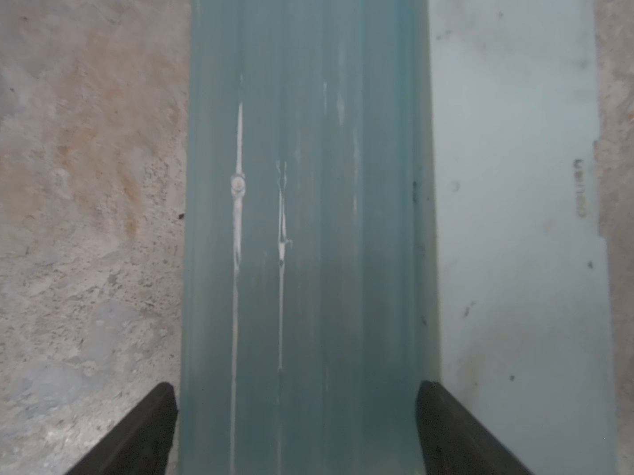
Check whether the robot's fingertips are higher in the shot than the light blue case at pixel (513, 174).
No.

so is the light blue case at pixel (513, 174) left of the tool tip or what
No.

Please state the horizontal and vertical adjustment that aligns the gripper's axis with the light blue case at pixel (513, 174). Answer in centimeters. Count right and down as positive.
(8, -5)

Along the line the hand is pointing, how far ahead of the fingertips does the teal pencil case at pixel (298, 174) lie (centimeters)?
4

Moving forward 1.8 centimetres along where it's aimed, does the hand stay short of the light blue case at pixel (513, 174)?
Yes.

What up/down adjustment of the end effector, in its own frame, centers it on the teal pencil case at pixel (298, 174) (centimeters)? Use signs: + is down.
-5

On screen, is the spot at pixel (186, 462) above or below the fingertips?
Below.

